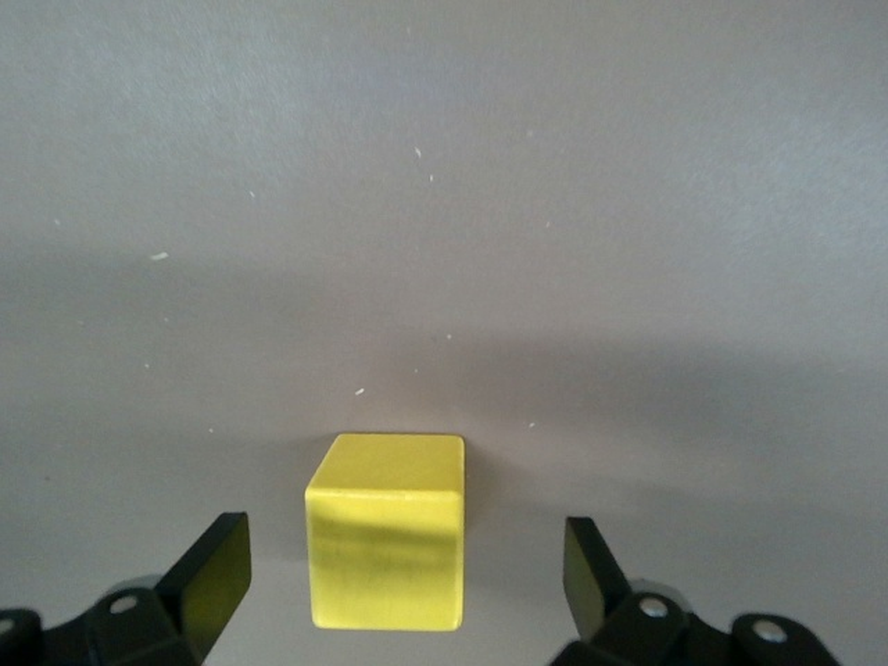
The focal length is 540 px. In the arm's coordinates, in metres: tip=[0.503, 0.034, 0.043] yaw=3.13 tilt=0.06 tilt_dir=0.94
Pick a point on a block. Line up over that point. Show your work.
Block: pixel (385, 529)
Going straight down, the gripper lands at: (412, 526)
Offset right in the image ≈ -0.009 m
Offset up in the image ≈ -0.001 m
Image right, in the arm's axes = (cos(yaw), sin(yaw)) = (cos(3.13), sin(3.13)) = (-1.000, 0.012)
Image up, in the arm's axes = (-sin(yaw), cos(yaw)) = (-0.012, -1.000)
Move = offset right × image right + offset up × image up = -0.009 × (-1.000, 0.012) + (-0.001) × (-0.012, -1.000) = (0.009, 0.001) m
New position = tip + move = (0.503, 0.034) + (0.009, 0.001) = (0.512, 0.035) m
Length of the move = √(0.009² + 0.001²) = 0.009 m
Lined up to begin with (within 0.02 m)? 0.009 < 0.02, so yes
